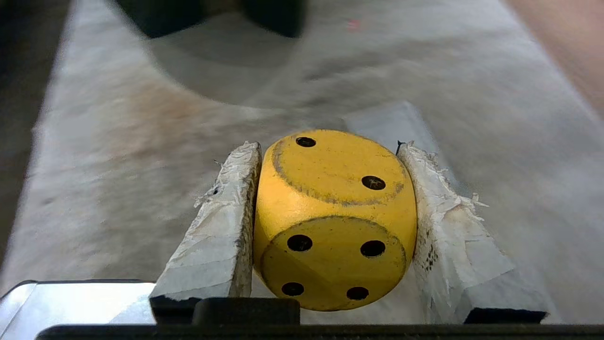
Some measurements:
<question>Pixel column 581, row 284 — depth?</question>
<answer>60.2 centimetres</answer>
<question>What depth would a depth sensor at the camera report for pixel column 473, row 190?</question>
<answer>70.4 centimetres</answer>
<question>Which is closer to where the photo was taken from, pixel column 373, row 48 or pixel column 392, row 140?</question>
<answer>pixel column 392, row 140</answer>
